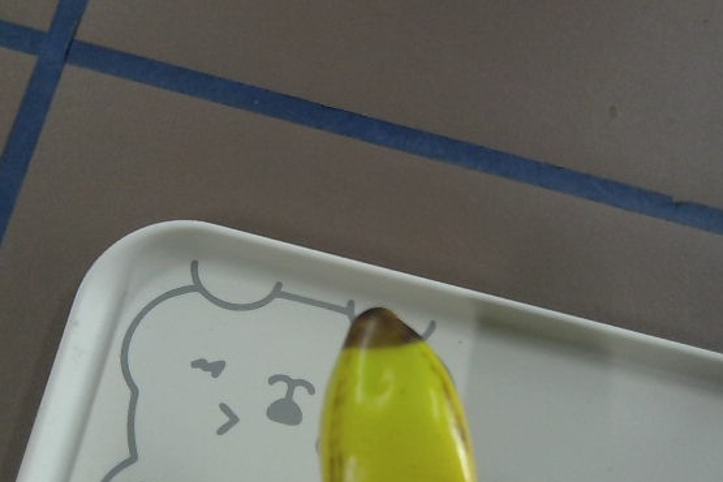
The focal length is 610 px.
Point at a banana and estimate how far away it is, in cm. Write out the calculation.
Pixel: (396, 451)
Edge pixels: (320, 457), (471, 446)
Apparent size = √((471 − 320)² + (457 − 446)²) = 151 px
Actual size ≈ 2.9 cm
Distance = focal length × actual size / apparent size = 610 × 2.9 / 151 = 11.7 cm
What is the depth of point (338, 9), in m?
0.229
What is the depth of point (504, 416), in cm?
20.6
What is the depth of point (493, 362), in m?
0.209
